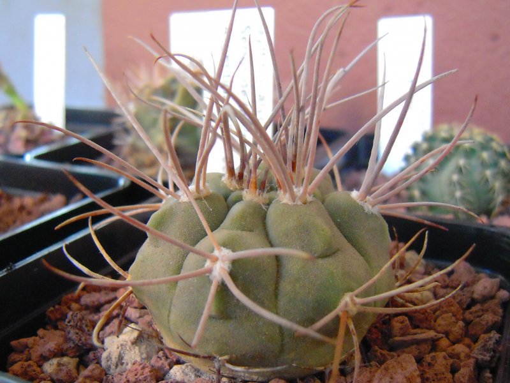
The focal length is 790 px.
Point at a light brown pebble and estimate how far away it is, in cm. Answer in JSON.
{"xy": [487, 349], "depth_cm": 17.7}
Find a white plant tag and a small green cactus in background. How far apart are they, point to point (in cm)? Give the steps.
White plant tag: pixel (401, 80), depth ≈ 26.8 cm
Small green cactus in background: pixel (155, 123), depth ≈ 29.6 cm
Gap across the image ≈ 8.8 cm
Depth gap = 29.6 - 26.8 = 2.8 cm
Straight-line distance = √(gap across the image² + depth gap²) = √(8.8² + 2.8²) = 9.2 cm
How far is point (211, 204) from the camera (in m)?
0.167
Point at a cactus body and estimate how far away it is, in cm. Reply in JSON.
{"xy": [263, 278], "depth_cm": 15.7}
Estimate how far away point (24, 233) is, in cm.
21.4
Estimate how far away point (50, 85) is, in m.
0.345
